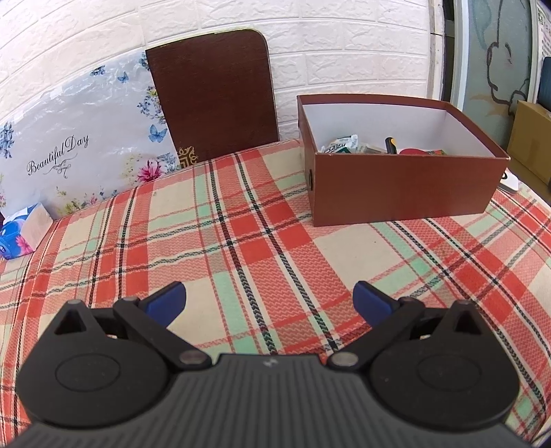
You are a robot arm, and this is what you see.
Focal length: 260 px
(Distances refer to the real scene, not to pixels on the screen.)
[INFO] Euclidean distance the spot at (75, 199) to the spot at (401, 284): 584 mm
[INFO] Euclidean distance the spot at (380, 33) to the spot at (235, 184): 489 mm
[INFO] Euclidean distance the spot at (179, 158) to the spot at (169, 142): 40 mm
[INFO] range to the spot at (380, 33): 431 mm
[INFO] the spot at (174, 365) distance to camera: 54 mm
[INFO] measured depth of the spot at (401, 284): 236 mm
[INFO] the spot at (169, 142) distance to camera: 441 mm
